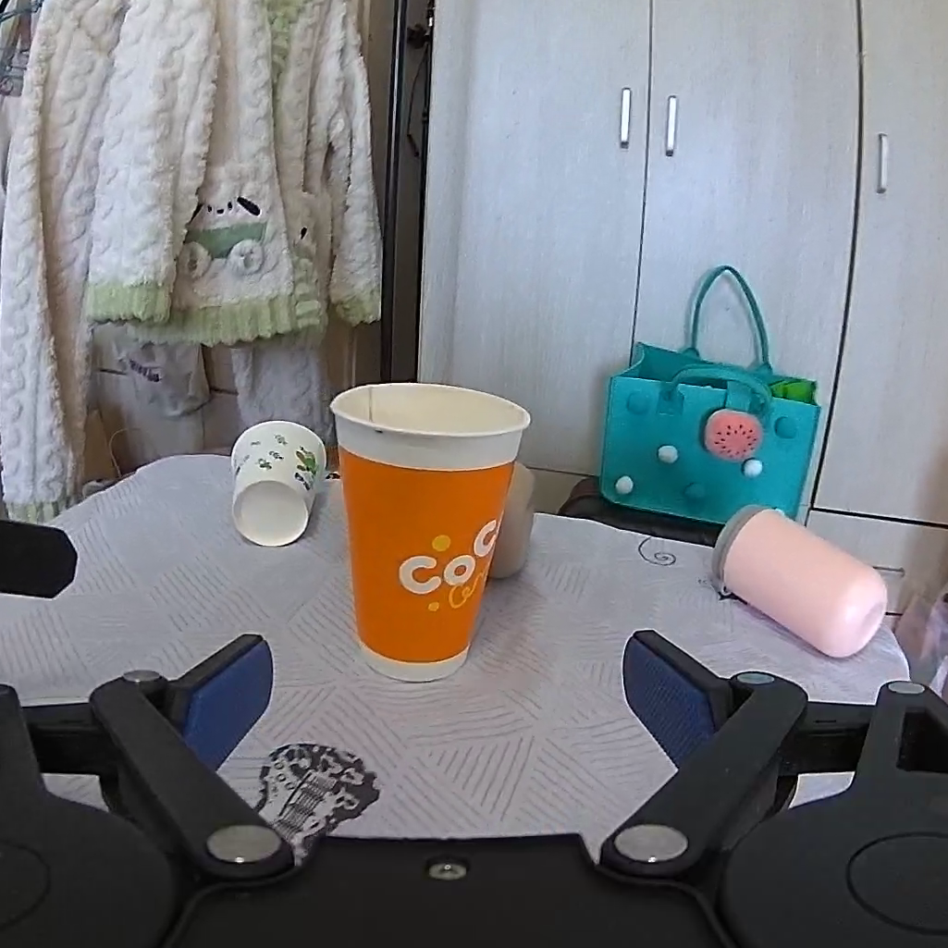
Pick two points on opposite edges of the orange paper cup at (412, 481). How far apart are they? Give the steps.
Real size ≈ 14.1 cm
Opposite edges: (365, 656), (438, 385)
Apparent size = √((438 - 365)² + (656 - 385)²) = 281 px
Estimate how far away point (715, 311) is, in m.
0.984
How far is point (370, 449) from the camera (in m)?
0.288
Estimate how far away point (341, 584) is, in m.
0.417
